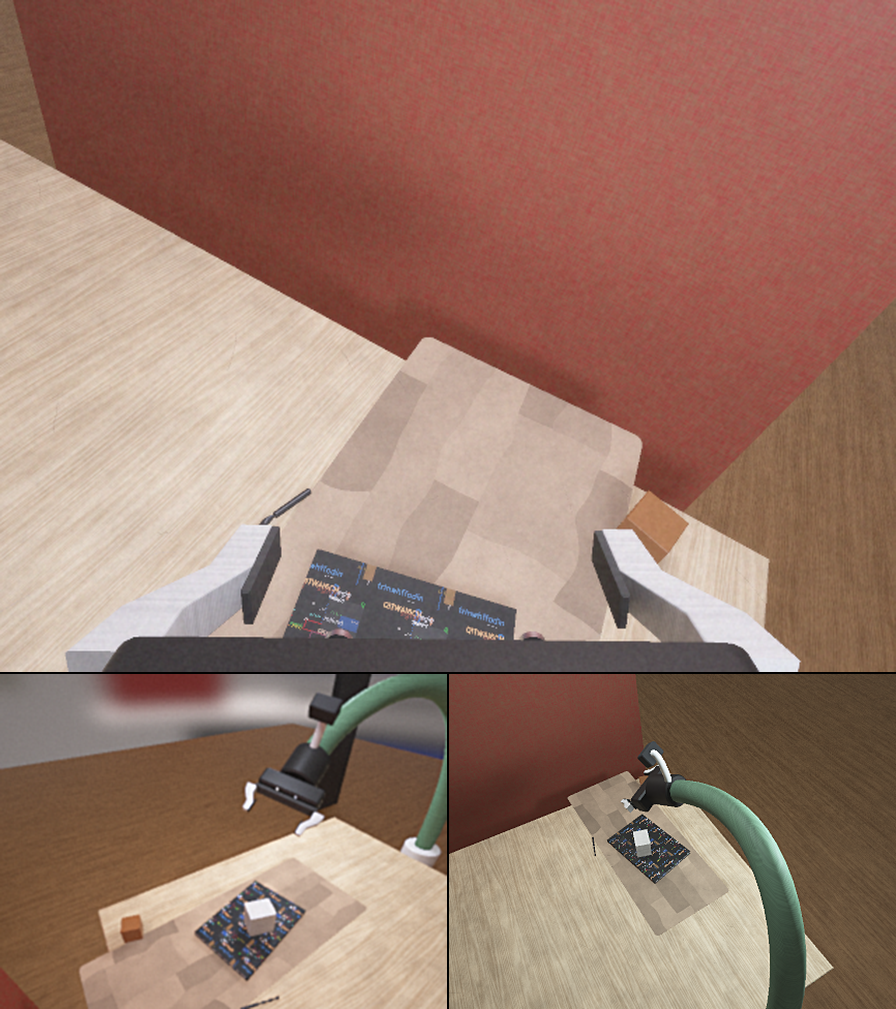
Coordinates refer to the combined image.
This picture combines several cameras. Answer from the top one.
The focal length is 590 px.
### Who's closer to the camera, the surface at (x=31, y=550) or the block at (x=654, y=525)? Tell me briefly.
Looks like the surface at (x=31, y=550).

### How much extra depth does the surface at (x=675, y=333) have over the surface at (x=692, y=576)? Round it. Tell me briefly.
20 centimetres more distance.

### Given the surface at (x=806, y=656) and the surface at (x=31, y=254), return the one farther from the camera. Tell me briefly.
Looks like the surface at (x=806, y=656).

### Looking at this photo, is the surface at (x=794, y=594) or the surface at (x=577, y=516) farther from where the picture was taken? Tell me briefly.
The surface at (x=794, y=594), by depth.

